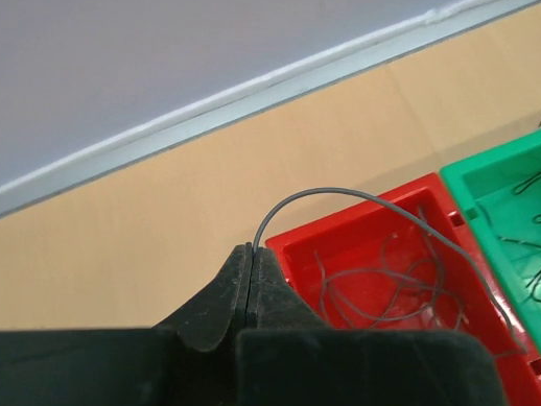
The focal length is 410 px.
- d_depth(the point at x=111, y=296, the point at x=279, y=244): 97 millimetres
- line length the point at x=401, y=211 to the point at x=111, y=296: 254 millimetres
- the point at x=279, y=244 distance from the point at x=418, y=164: 156 millimetres
- measured distance the point at x=477, y=324 to the point at x=93, y=182: 350 millimetres
- camera depth of the point at x=401, y=211: 258 millimetres
- depth reading for the point at x=93, y=182: 399 millimetres
- camera depth of the point at x=477, y=324: 255 millimetres
